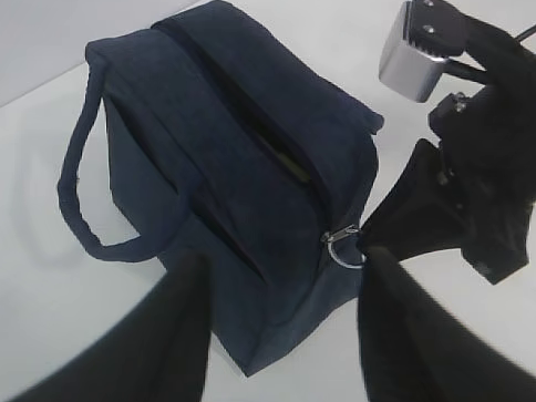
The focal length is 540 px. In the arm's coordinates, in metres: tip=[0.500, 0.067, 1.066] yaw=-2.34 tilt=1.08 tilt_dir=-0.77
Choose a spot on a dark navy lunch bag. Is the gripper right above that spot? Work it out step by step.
Dark navy lunch bag: at (197, 152)
Where the gripper would land: below the picture
Gap right in the picture ≈ -0.045 m
Gap up in the picture ≈ 0.140 m
Picture right, in the arm's axes = (cos(yaw), sin(yaw)) = (cos(-2.34), sin(-2.34)) = (-0.696, -0.718)
Picture up, in the arm's axes = (-sin(yaw), cos(yaw)) = (0.718, -0.696)
Move = gap right × picture right + gap up × picture up = -0.045 × (-0.696, -0.718) + 0.140 × (0.718, -0.696) = (0.132, -0.065) m
Goal = tip + move = (0.500, 0.067) + (0.132, -0.065) = (0.632, 0.002) m
Distance to move = √(0.132² + (-0.065)²) = 0.147 m
Lined up (within 0.02 m)? 0.147 ≥ 0.02, so no
